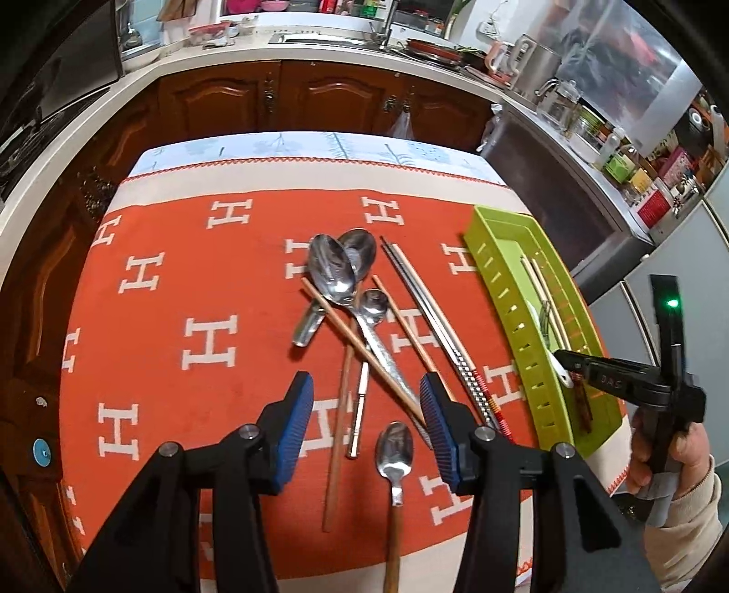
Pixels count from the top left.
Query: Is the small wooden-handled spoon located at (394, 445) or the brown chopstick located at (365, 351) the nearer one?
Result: The small wooden-handled spoon
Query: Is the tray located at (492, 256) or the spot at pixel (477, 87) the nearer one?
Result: The tray located at (492, 256)
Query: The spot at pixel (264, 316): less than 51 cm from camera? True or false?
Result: True
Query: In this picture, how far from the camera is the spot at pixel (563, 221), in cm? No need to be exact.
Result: About 62 cm
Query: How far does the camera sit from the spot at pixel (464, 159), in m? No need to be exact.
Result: About 0.48 m
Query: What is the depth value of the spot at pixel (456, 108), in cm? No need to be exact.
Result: About 73 cm
